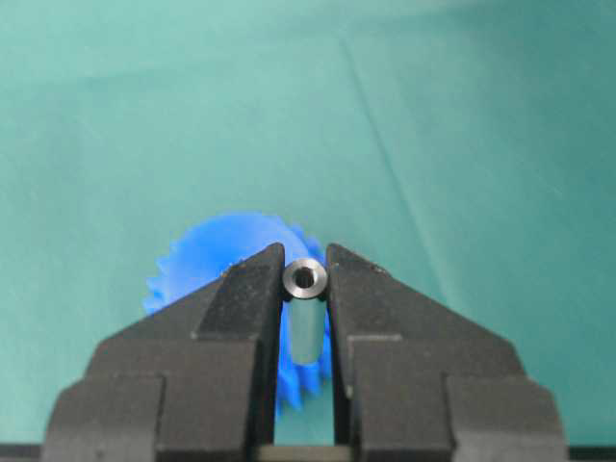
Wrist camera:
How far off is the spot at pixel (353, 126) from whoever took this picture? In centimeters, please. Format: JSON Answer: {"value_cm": 33.5}
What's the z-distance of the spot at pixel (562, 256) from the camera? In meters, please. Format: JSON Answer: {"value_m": 0.288}
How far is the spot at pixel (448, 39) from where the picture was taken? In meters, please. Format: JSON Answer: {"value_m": 0.368}
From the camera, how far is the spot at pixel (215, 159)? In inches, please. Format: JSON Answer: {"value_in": 12.8}
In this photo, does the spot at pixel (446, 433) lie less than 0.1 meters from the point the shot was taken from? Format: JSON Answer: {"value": true}
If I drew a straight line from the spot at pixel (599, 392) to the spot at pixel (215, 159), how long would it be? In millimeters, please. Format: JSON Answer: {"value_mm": 209}
